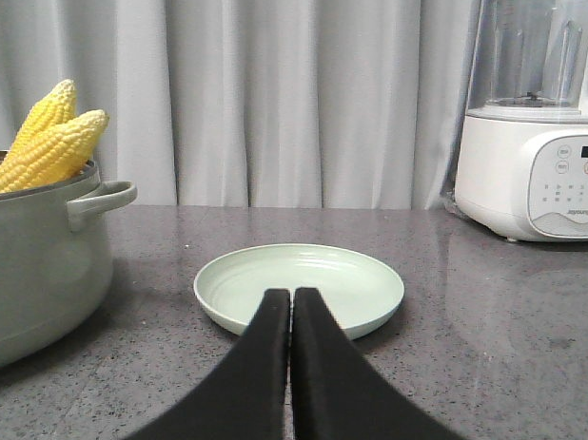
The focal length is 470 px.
The range from the camera to point (133,211) is 79.3 cm.
From the camera, point (435,369) is more distant than point (26,408) by 5.0 cm.
Of the pair point (266,295) and point (369,254), the one farther out is point (369,254).
Seen from the camera, point (110,409) lies at a depth of 32.4 cm.
